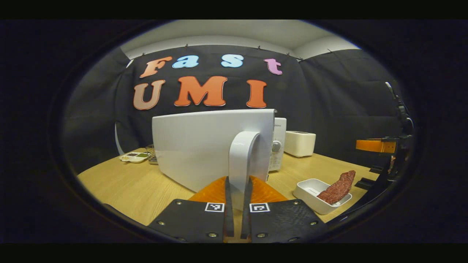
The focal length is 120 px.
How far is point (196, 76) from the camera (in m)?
0.815
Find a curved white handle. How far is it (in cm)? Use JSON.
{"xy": [244, 139], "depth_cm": 12.8}
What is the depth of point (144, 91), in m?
0.716
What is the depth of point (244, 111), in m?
0.147
